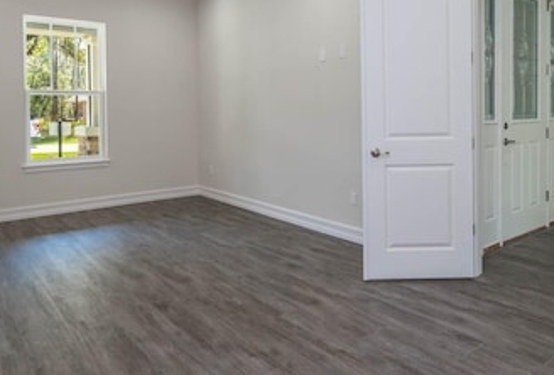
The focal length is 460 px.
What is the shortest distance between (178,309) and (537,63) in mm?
3864

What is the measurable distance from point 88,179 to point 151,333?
382 centimetres

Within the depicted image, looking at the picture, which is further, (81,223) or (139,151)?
(139,151)

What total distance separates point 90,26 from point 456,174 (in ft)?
16.0

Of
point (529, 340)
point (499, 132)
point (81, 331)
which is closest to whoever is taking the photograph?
point (529, 340)

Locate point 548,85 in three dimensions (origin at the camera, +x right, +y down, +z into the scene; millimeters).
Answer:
(2721, -1024, 4281)

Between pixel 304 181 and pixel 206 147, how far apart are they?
7.36ft

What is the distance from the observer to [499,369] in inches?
83.1

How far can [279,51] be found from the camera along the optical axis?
16.1 feet

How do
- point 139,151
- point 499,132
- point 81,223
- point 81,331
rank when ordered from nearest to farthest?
1. point 81,331
2. point 499,132
3. point 81,223
4. point 139,151

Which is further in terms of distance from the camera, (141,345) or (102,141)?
(102,141)

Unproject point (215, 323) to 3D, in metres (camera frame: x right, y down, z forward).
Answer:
(-0.33, 0.75, 2.77)

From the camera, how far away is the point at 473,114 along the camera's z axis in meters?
3.00

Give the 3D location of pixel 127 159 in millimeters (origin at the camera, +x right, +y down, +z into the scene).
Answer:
(-1900, -401, 6269)

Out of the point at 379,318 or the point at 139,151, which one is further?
the point at 139,151

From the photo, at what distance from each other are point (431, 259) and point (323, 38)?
2295 mm

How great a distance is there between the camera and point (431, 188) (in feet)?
10.3

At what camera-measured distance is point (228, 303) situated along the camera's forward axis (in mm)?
3033

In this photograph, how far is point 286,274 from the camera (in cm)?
348

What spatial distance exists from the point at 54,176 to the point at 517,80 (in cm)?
520

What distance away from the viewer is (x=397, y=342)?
241 cm

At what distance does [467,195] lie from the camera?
10.1ft

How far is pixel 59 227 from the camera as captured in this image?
17.0ft
